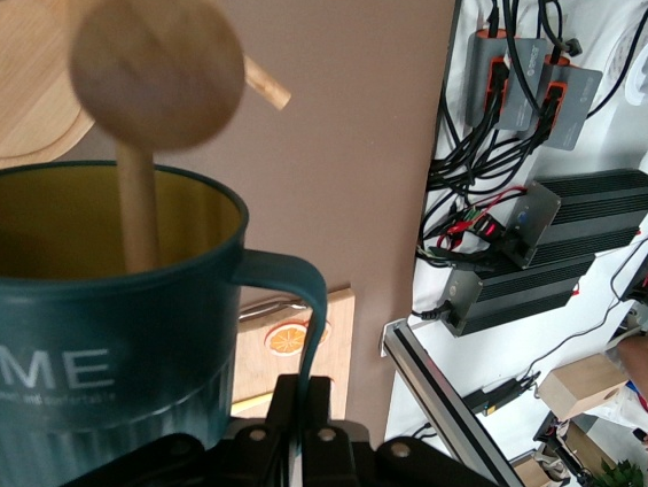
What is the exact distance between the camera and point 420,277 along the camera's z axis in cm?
63.6

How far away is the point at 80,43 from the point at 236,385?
0.56 metres

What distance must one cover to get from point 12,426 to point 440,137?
461mm

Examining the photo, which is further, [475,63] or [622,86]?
[622,86]

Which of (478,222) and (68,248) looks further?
(478,222)

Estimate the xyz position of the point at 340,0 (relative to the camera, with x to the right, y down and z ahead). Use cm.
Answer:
(1.3, -19.4, 35.5)

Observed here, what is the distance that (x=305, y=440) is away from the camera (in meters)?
0.12

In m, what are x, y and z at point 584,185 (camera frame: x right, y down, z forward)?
(0.360, -0.080, 0.606)

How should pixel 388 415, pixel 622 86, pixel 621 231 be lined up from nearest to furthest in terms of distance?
pixel 622 86
pixel 621 231
pixel 388 415

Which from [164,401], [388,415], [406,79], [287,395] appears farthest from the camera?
[388,415]

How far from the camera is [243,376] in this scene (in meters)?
0.57

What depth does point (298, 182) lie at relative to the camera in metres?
0.45

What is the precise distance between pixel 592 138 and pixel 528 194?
0.12 metres

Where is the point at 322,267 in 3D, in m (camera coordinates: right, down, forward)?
(-0.001, 0.028, 0.533)

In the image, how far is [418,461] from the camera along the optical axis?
0.10m

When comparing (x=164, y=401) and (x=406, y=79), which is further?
(x=406, y=79)

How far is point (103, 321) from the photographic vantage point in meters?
0.09

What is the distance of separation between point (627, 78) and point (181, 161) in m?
0.53

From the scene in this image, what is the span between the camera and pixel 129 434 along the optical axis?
10.5 cm

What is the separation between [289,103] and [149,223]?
0.30 meters

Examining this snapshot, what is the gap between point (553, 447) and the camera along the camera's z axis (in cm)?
144.1

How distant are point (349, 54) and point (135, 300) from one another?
34.8 centimetres

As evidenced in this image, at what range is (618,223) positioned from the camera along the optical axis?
26.26 inches
